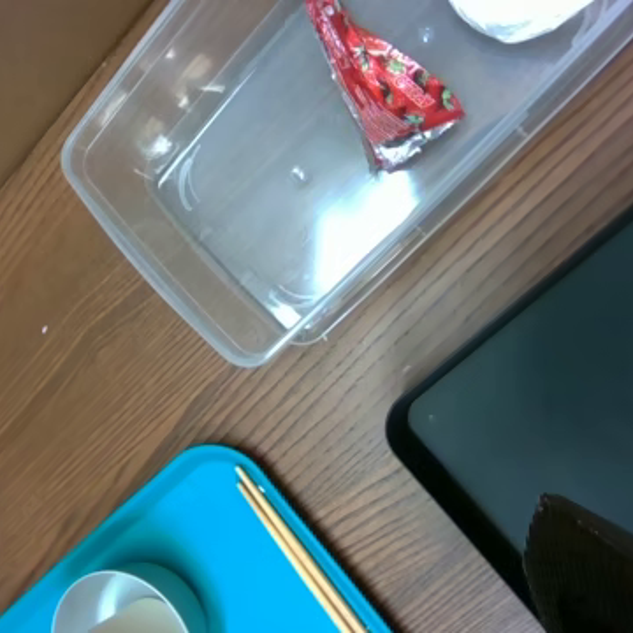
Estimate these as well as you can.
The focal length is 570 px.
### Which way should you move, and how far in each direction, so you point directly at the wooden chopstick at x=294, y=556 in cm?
2.9 cm to the right and 25.5 cm down

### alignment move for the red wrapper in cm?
9.4 cm to the right and 4.2 cm up

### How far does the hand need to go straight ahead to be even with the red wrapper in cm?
About 31.2 cm

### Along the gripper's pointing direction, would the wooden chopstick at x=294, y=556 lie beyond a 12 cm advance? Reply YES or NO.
YES

